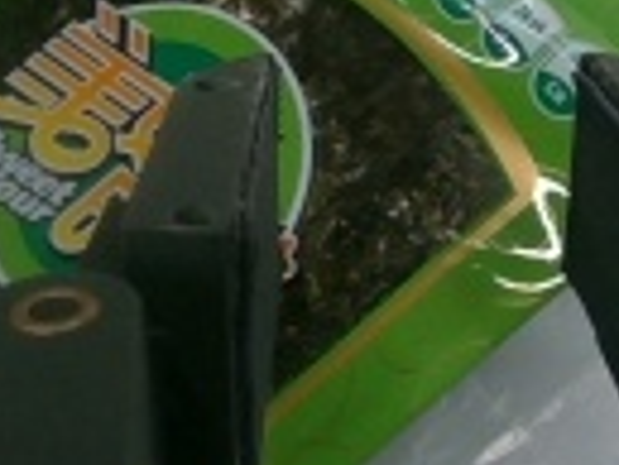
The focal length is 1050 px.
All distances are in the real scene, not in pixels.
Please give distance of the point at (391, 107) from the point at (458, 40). Approx. 0.013 metres
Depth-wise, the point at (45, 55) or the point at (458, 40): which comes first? The point at (458, 40)
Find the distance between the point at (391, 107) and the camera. Approx. 0.141 metres
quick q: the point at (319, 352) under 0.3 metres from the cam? Yes
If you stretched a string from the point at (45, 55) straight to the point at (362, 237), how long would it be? Approx. 0.059 metres
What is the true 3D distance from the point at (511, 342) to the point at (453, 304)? Approx. 0.018 metres
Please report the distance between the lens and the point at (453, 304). Approx. 0.132 metres
